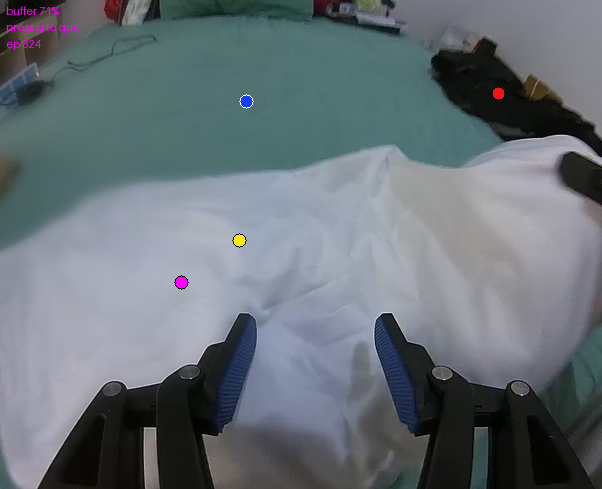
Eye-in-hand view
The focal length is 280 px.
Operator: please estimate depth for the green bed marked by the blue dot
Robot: 0.306 m
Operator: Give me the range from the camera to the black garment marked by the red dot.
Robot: 0.394 m
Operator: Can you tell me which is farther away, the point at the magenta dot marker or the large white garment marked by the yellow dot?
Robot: the large white garment marked by the yellow dot
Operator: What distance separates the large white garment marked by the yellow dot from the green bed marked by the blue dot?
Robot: 0.226 m
